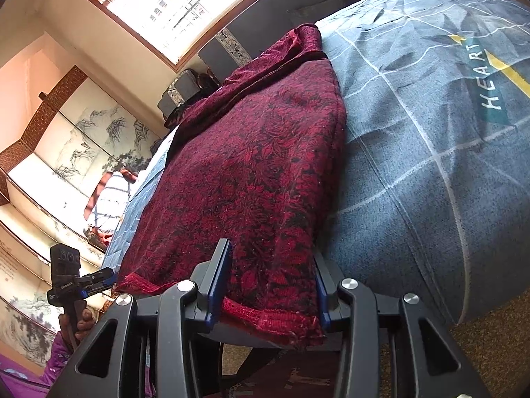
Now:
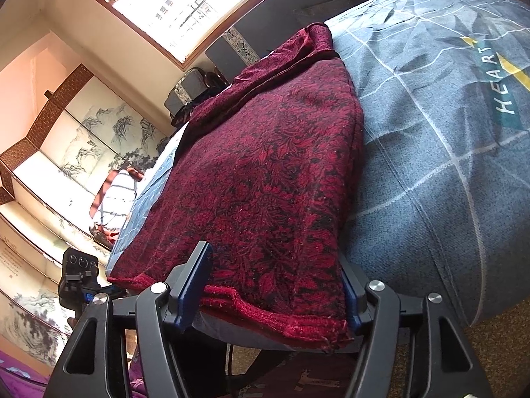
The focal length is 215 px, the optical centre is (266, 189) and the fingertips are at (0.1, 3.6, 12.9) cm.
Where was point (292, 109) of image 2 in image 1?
[278, 109]
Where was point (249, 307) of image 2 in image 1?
[232, 304]
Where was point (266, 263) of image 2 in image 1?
[248, 261]
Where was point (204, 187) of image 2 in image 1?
[192, 187]
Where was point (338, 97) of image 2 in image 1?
[322, 97]
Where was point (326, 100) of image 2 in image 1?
[311, 100]
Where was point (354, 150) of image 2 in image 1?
[333, 149]
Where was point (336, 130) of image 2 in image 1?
[316, 129]
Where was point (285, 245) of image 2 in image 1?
[266, 243]
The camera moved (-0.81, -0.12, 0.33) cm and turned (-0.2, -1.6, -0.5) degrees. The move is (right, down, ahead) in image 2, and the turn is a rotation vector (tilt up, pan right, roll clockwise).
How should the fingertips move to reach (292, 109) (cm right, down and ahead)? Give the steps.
In image 1: (278, 109)
Lens distortion: small
With the camera's turn undone = (278, 109) rotated by (0.2, 1.6, 0.5) degrees = (285, 108)
Shift in x = 285 - 292 = -7 px, too small to triangulate
Estimated depth ≈ 21.4 cm
Right of the camera ≈ 2.7 cm
Down from the camera ≈ -8.4 cm
From the fingertips = (right, down, depth) - fingertips = (2.7, -8.4, 21.4) - (0.1, 3.6, 12.9) = (2.6, -12.0, 8.5) cm
Would the fingertips close on that exact spot? no
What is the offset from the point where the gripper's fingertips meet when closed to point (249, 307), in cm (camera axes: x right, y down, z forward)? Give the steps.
In image 1: (232, 304)
Lens distortion: too large to triangulate
Estimated depth ≈ 10.9 cm
Right of the camera ≈ -1.0 cm
Down from the camera ≈ 6.8 cm
From the fingertips = (right, down, depth) - fingertips = (-1.0, 6.8, 10.9) - (0.1, 3.6, 12.9) = (-1.1, 3.2, -2.0) cm
Would the fingertips close on that exact spot? no
